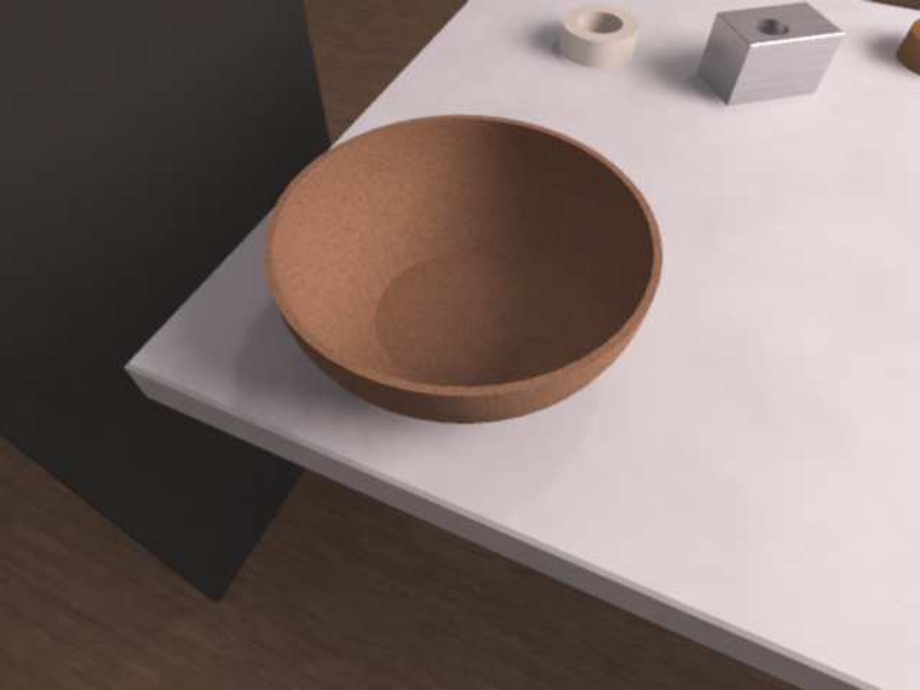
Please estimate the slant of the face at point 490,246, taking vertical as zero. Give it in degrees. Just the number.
56
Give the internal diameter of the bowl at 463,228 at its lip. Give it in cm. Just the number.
15.2
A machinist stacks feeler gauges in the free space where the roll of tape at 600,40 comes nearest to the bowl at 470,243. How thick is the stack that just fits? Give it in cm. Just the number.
17.5
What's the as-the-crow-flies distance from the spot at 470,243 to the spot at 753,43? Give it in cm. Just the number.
22.7
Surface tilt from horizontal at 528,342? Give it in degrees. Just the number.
0
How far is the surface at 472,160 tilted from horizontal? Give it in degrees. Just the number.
73
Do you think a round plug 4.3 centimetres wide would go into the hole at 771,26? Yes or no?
no
